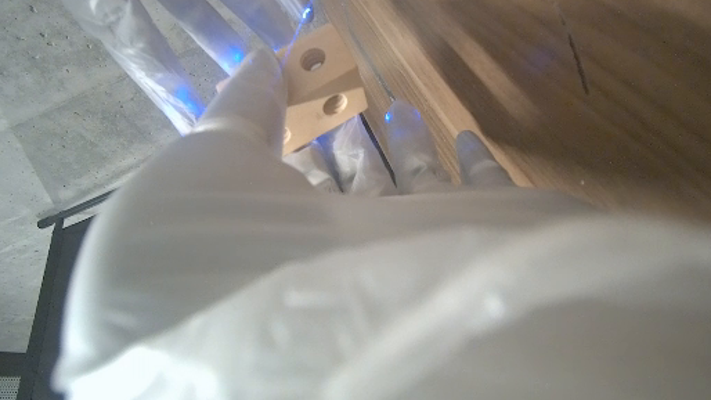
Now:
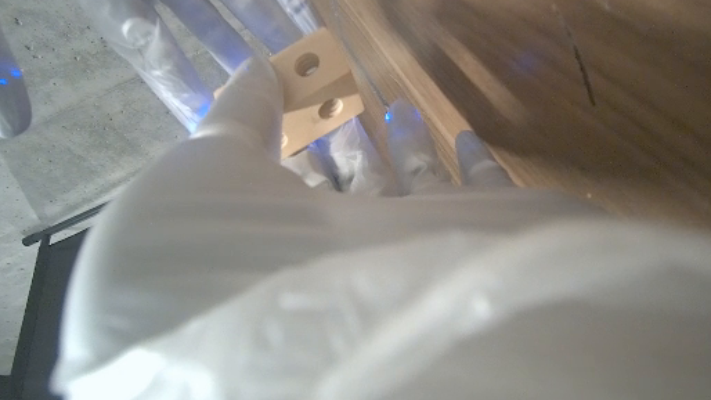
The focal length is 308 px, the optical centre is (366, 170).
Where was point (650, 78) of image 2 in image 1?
[639, 64]
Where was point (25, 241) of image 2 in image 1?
[40, 224]
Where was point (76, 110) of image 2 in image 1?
[88, 96]
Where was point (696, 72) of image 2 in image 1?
[680, 58]
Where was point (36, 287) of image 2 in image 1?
[51, 268]
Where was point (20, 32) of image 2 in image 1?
[35, 19]
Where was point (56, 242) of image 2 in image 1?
[69, 226]
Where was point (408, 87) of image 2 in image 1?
[412, 78]
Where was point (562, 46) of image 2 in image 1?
[557, 34]
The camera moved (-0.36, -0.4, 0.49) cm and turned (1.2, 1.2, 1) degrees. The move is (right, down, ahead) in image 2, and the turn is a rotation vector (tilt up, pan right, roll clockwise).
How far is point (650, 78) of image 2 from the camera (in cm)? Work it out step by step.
Match in image 1: (639, 64)
Lens distortion: small, but non-square pixels can throw off triangulation
Depth ≈ 9.2 cm
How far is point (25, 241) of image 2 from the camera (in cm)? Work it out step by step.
Match in image 1: (40, 224)
Lens distortion: small
Corrected for the turn = (40, 224) rotated by (-1.2, -1.2, -1) degrees = (26, 238)
Disparity in y = 238 - 241 = -3 px, too small to triangulate
Depth ≈ 75.2 cm
